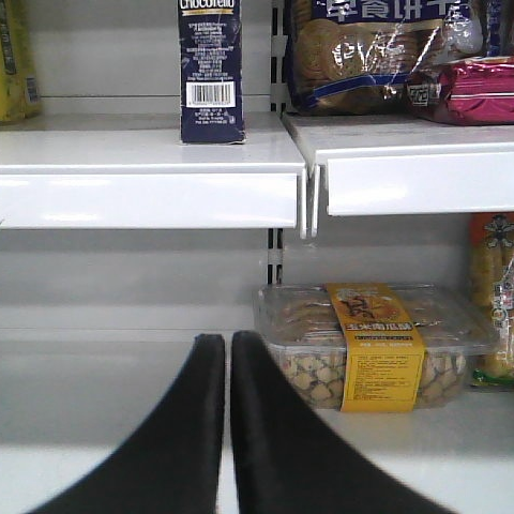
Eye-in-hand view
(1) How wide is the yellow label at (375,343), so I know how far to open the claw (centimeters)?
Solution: ~7.4 centimeters
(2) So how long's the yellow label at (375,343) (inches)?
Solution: ~5.8 inches
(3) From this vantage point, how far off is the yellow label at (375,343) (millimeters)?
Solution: ~508 millimeters
